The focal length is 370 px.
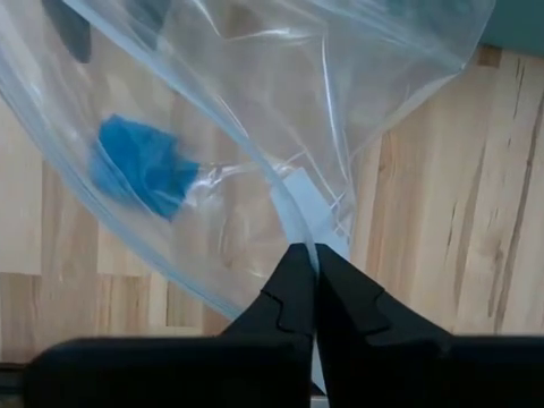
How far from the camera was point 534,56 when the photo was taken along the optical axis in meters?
0.285

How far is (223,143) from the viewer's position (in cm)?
28.6

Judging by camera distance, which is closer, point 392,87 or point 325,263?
point 325,263

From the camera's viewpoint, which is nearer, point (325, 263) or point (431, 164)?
point (325, 263)

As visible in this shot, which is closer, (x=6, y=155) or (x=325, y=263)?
(x=325, y=263)

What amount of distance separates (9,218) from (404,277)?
12.47 inches

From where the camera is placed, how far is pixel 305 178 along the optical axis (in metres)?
0.286

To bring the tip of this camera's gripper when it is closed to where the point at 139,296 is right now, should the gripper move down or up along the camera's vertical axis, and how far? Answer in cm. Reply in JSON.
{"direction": "down", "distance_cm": 5.6}

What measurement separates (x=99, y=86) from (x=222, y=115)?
0.096 meters

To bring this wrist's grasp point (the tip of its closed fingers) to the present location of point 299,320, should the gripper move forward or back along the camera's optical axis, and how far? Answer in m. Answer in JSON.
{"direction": "back", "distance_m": 0.046}

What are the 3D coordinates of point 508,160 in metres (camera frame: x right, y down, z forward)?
(0.191, -0.035, 0.292)

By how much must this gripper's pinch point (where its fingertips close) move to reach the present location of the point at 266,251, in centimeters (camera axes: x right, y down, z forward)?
(-1.6, 1.9, 18.4)

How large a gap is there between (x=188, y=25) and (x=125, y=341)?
0.283m

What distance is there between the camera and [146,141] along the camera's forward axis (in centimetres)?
28.1

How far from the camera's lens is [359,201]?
29.1 cm

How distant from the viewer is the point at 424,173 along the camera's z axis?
0.291 metres

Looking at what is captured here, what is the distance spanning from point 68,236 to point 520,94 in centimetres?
37.6

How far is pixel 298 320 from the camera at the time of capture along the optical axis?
6.3cm

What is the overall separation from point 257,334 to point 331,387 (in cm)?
3.6

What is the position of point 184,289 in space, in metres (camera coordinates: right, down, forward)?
(-0.070, 0.069, 0.296)

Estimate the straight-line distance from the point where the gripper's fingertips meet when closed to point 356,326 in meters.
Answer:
0.047

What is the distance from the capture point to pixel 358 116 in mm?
283

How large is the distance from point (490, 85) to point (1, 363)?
17.67 inches

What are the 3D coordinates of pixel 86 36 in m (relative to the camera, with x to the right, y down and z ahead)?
(-0.139, -0.126, 0.275)

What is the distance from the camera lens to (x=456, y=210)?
295mm
